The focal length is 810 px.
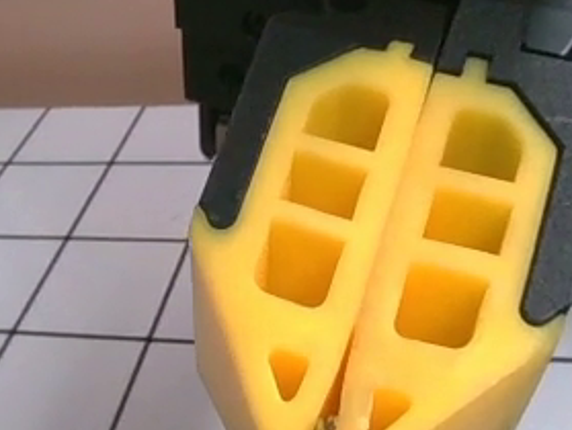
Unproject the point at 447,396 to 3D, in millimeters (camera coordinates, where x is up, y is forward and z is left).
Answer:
(-22, 99, -20)

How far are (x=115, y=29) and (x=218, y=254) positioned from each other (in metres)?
0.739

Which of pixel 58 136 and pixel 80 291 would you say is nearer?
pixel 80 291

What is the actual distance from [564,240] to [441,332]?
21 mm

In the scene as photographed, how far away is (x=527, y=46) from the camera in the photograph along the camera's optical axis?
0.120m

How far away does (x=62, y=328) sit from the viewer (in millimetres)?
550

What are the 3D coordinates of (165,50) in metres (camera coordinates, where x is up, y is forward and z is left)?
(0.162, 0.808, 0.119)

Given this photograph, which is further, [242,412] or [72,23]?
[72,23]

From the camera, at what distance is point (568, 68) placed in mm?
118

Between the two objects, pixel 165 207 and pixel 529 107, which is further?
pixel 165 207

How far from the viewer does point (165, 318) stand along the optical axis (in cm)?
54.5

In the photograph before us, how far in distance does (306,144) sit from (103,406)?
1.356 feet

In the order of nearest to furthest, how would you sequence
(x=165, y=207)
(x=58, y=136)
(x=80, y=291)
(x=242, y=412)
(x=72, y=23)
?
(x=242, y=412) < (x=80, y=291) < (x=165, y=207) < (x=58, y=136) < (x=72, y=23)

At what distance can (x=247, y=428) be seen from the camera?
104 millimetres

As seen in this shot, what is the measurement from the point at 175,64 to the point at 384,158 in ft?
2.403

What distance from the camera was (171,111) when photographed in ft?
2.497

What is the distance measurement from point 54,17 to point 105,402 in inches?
18.18

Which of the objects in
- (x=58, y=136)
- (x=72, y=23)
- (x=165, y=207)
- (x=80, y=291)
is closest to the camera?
(x=80, y=291)

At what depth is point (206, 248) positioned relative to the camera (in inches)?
4.28

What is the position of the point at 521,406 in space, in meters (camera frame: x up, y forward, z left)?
(-0.026, 0.109, -0.032)

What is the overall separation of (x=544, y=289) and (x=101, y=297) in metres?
0.497

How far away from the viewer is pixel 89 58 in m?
0.829

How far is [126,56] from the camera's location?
81.9 centimetres
